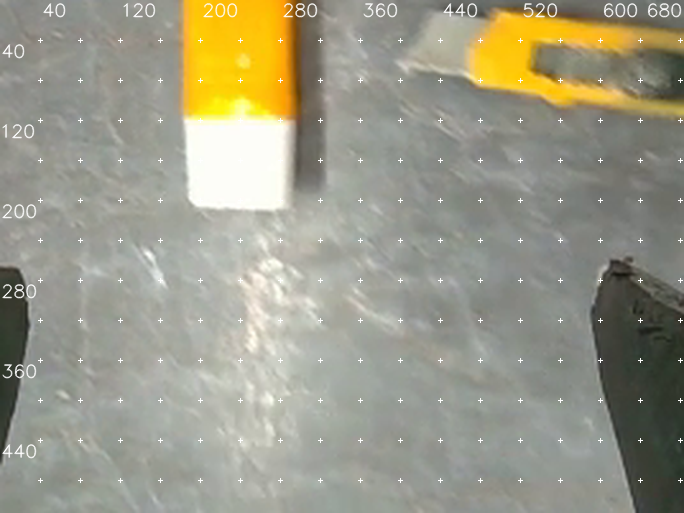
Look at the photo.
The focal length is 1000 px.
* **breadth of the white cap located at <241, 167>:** 3.3cm
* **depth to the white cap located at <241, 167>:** 30.3cm
